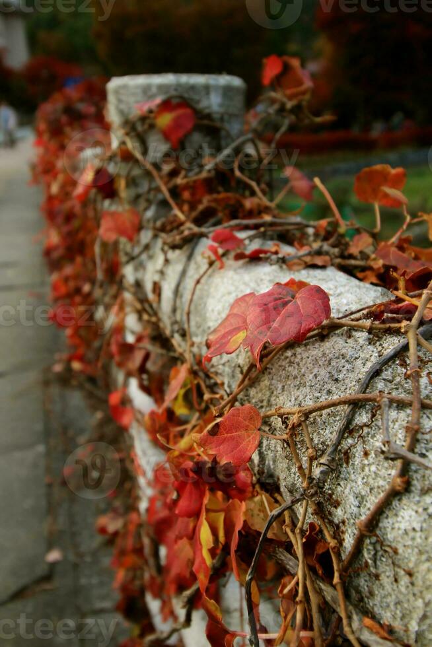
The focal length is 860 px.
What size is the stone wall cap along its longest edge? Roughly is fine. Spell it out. twenty-three centimetres
